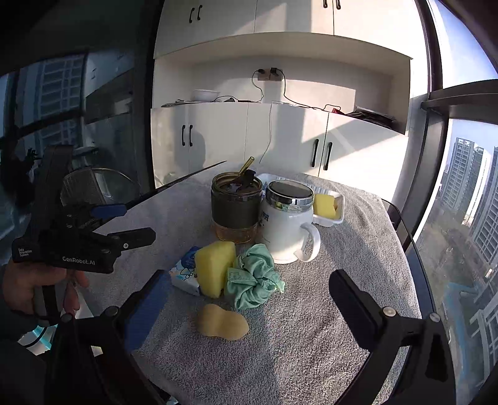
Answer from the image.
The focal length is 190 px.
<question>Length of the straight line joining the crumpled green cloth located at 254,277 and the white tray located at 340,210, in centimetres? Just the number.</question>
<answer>32</answer>
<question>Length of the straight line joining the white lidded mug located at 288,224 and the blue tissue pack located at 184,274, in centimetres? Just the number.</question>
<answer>16</answer>
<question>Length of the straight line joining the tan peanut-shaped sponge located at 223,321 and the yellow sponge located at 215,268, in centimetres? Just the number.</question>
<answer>7</answer>
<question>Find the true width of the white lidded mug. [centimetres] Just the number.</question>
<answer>8</answer>
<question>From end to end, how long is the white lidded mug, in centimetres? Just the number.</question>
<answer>14</answer>
